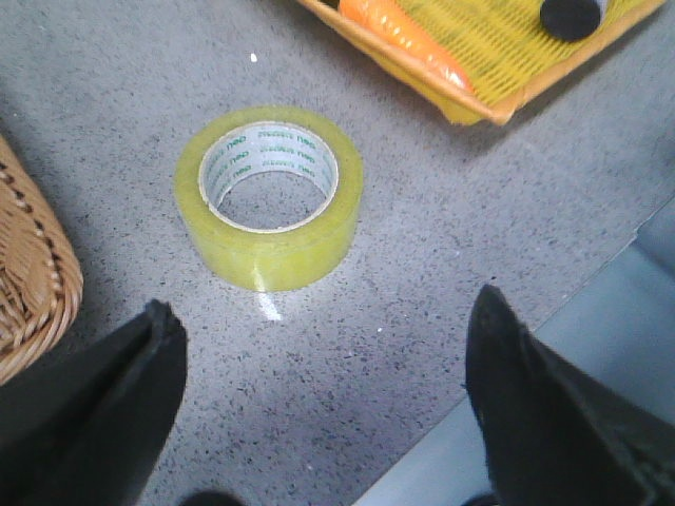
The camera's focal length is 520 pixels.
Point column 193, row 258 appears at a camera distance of 327 mm.
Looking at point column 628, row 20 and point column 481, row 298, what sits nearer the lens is point column 481, row 298.
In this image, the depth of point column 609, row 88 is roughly 419 mm.
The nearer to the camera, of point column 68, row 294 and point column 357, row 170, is point column 68, row 294.
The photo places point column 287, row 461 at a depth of 269 mm.
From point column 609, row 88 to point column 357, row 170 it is 247 mm.
